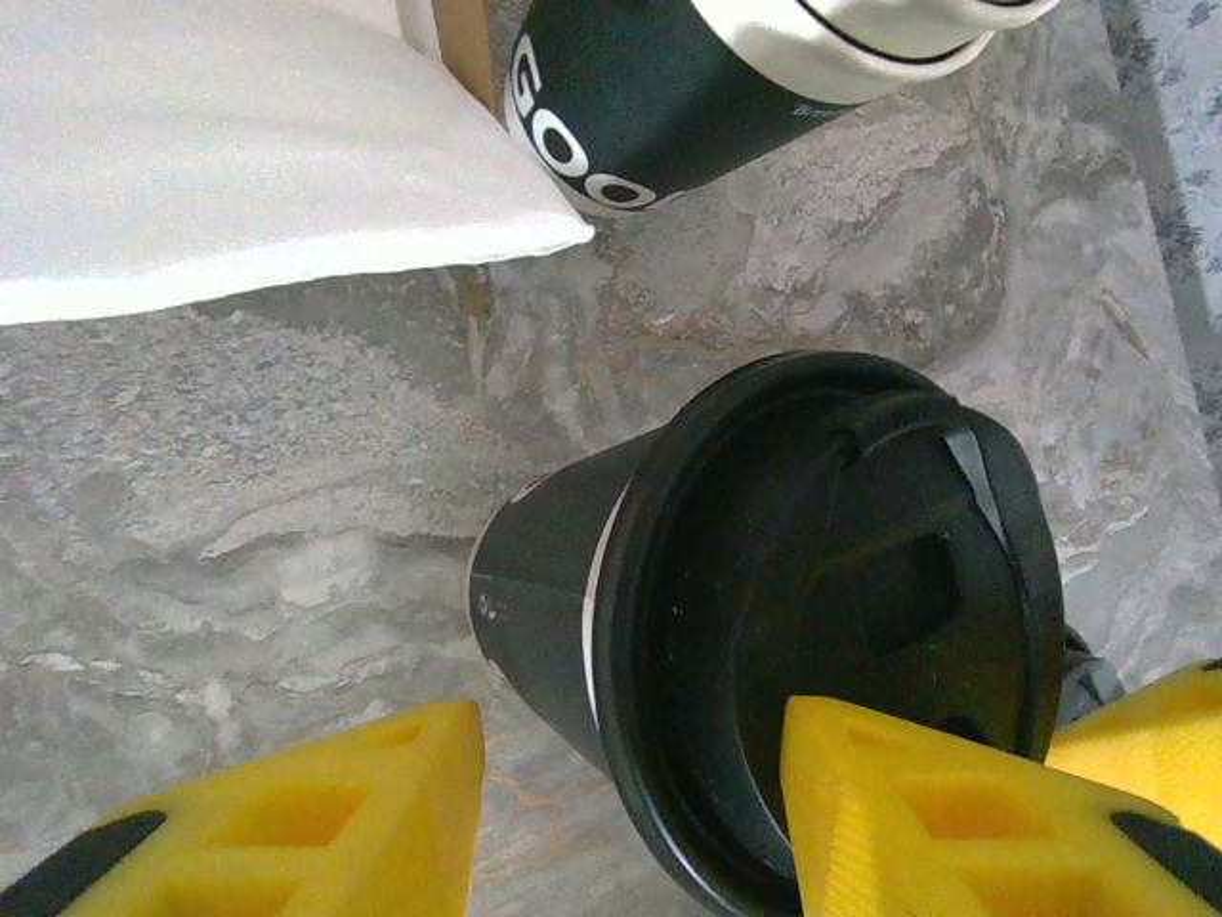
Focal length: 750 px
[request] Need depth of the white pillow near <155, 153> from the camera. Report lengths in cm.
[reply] The depth of the white pillow near <155, 153> is 11.0cm.
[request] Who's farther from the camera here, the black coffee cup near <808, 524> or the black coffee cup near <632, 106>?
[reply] Of the black coffee cup near <808, 524> and the black coffee cup near <632, 106>, the camera is farther from the black coffee cup near <632, 106>.
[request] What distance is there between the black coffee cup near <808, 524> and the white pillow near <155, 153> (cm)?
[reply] A straight line from the black coffee cup near <808, 524> to the white pillow near <155, 153> would be 10.9cm long.
